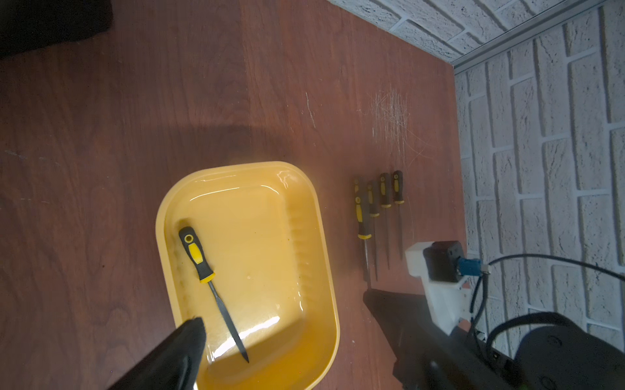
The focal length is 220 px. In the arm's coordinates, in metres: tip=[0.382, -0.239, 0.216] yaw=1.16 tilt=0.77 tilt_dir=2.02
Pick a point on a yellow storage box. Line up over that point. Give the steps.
Yellow storage box: at (264, 253)
Where the gripper would land: (219, 257)
Offset right in the image ≈ 0.058 m
Offset up in the image ≈ 0.000 m
Image right, in the arm's axes = (cos(yaw), sin(yaw)) = (cos(1.16), sin(1.16)) = (0.399, 0.917)
Image up, in the arm's axes = (-sin(yaw), cos(yaw)) = (-0.917, 0.399)
Move = offset right · image right + offset up · image up = 0.058 · (0.399, 0.917) + 0.000 · (-0.917, 0.399) = (0.023, 0.053) m
Target = tip + move = (0.382, -0.239) + (0.023, 0.053) = (0.405, -0.186) m
Length of the move = √(0.023² + 0.053²) = 0.058 m
Already lined up (within 0.02 m)? 0.058 ≥ 0.02, so no
